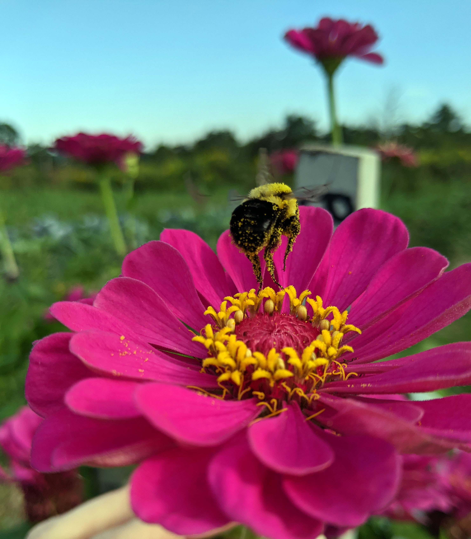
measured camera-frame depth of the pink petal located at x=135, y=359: 10.5 centimeters
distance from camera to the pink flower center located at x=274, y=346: 11.3 centimeters
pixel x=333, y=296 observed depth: 12.4 centimeters
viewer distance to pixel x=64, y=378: 10.0 centimeters
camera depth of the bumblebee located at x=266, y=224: 11.6 centimeters
